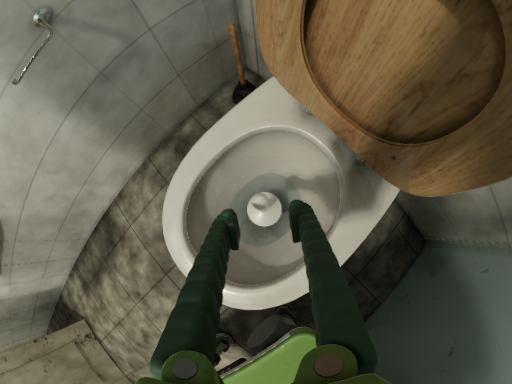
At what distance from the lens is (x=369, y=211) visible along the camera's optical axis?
0.361 meters

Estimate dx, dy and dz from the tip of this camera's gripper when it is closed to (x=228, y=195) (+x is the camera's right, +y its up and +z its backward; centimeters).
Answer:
(-8.6, 2.6, -30.8)

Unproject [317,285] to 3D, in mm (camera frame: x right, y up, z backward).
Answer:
(30, -46, -85)

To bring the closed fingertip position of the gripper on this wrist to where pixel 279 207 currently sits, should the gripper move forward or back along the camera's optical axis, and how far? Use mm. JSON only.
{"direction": "forward", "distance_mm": 283}

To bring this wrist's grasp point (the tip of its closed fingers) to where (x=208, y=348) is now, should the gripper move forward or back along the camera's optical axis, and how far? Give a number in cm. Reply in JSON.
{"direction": "back", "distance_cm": 16.5}

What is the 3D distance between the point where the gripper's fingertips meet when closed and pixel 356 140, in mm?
219

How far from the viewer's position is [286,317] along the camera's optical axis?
43.8cm

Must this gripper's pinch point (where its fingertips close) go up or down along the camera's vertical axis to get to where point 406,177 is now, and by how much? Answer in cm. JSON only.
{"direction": "up", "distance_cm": 6.0}

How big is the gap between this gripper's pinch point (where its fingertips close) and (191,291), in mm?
147

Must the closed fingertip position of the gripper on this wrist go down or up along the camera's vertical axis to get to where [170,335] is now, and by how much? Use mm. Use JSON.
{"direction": "down", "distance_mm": 24}

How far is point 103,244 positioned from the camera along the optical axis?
81.6 cm

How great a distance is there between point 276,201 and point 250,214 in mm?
77

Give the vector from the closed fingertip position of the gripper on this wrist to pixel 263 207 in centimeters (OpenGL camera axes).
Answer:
(0.1, 1.4, -4.0)

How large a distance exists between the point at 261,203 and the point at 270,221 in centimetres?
25.1

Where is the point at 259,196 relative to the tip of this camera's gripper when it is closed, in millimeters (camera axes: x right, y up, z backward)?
(-5, 30, -40)

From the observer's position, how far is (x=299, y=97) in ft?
1.096

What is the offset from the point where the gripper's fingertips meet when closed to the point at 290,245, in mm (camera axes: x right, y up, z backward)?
(79, -102, -252)

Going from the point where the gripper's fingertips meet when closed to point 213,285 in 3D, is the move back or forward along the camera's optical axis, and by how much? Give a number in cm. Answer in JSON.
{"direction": "back", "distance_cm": 12.6}

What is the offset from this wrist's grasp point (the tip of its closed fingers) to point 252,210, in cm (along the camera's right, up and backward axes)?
(-1.9, -1.3, -28.5)
